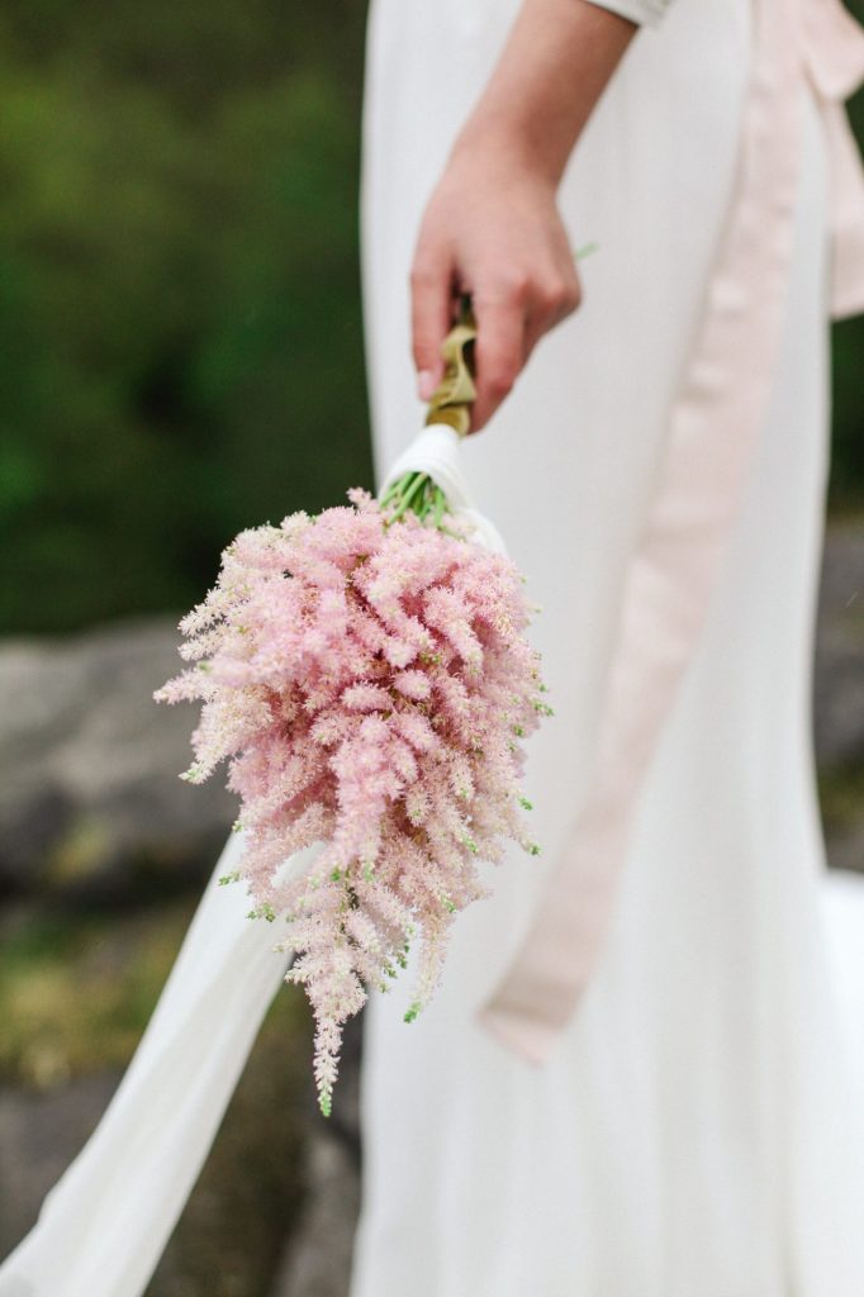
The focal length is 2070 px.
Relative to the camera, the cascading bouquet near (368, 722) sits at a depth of 3.4 ft.
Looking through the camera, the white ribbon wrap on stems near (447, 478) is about 3.9 ft away.
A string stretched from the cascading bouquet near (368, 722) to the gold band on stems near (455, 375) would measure 1.0 ft.
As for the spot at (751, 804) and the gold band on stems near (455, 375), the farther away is the spot at (751, 804).
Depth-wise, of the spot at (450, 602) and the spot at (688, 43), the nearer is the spot at (450, 602).
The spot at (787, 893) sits 5.8 ft from the camera.
